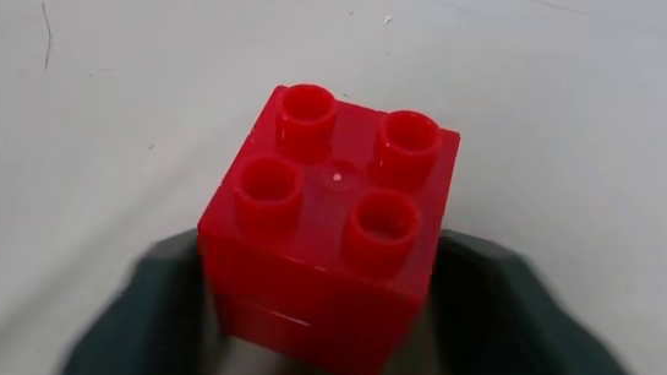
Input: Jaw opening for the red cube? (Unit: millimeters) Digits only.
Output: 34
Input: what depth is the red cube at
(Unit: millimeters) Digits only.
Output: 72
